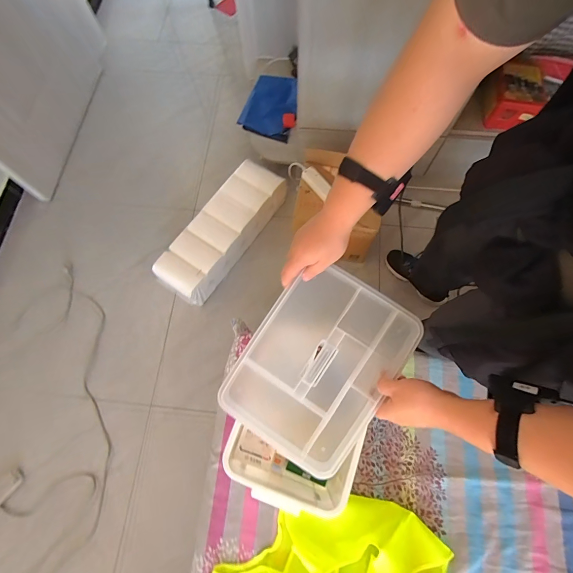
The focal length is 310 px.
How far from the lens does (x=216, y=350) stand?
1171mm

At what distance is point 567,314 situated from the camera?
1.076 ft

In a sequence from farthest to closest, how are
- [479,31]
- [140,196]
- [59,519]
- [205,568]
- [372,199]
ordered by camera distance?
[140,196] > [59,519] > [205,568] > [372,199] > [479,31]

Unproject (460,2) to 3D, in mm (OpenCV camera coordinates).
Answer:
(148, -241, 267)

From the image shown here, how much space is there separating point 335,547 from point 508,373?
47.2cm

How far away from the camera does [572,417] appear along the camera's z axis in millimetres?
307

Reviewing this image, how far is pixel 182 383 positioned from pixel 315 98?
1.060 meters

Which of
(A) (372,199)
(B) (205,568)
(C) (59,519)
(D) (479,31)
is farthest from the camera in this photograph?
(C) (59,519)

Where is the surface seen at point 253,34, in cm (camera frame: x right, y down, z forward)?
(-15.0, -113.4, 141.8)

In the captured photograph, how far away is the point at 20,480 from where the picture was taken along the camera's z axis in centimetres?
102.4

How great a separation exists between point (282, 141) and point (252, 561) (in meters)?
1.392

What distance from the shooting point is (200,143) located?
1636mm

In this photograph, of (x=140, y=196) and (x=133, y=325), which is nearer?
(x=133, y=325)

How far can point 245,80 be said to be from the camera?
1.596 m

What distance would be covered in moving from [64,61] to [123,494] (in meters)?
1.609

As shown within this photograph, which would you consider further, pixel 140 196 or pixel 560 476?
pixel 140 196

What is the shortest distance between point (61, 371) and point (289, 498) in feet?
3.338

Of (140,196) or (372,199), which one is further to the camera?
(140,196)

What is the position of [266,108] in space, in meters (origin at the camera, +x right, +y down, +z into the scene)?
(-0.088, -0.781, 1.380)

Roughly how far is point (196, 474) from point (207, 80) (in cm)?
179.6

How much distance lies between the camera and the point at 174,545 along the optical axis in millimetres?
960

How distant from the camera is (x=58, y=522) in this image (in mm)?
999

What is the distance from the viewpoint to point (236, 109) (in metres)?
1.518
